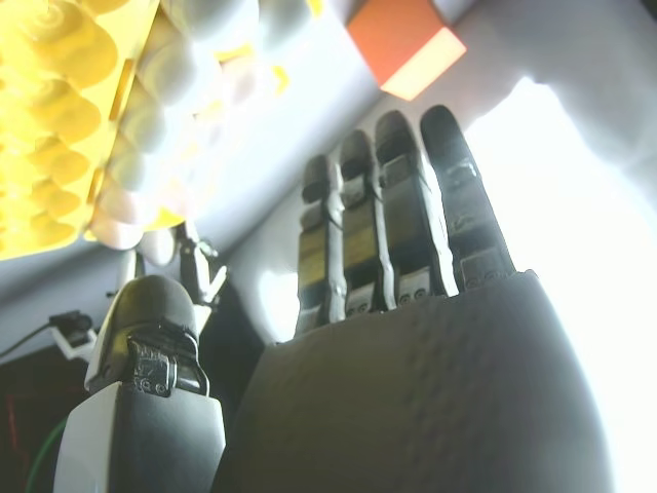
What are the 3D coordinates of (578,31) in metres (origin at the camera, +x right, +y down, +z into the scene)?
(0.240, -0.229, 0.323)

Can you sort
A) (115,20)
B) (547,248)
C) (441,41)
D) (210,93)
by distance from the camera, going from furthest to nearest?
1. (547,248)
2. (441,41)
3. (210,93)
4. (115,20)

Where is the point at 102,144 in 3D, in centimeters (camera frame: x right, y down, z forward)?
(-15.8, -6.7, 19.9)

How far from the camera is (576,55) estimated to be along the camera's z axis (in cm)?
32.9

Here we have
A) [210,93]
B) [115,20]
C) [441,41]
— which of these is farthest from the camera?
[441,41]

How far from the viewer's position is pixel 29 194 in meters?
0.211

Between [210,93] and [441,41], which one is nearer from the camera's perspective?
[210,93]

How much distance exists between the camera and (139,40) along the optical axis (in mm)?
154

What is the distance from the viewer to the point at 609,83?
31.8 centimetres

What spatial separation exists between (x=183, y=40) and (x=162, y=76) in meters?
0.023

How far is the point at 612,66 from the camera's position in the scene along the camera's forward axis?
0.313 metres

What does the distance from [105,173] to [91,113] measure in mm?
55

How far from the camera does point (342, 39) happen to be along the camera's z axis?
0.310 meters

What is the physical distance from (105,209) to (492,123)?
1.416 feet

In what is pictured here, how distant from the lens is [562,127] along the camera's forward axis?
14.07 inches

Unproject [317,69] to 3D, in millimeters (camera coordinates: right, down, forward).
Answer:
(-34, -191, 338)

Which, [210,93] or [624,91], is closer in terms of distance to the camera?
[210,93]

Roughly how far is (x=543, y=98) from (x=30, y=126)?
0.459 meters

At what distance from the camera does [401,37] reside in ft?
0.871

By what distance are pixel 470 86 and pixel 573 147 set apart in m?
0.148

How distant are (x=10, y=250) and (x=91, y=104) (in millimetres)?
153

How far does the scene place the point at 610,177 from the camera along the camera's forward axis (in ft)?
1.116

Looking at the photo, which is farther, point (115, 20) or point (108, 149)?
point (108, 149)
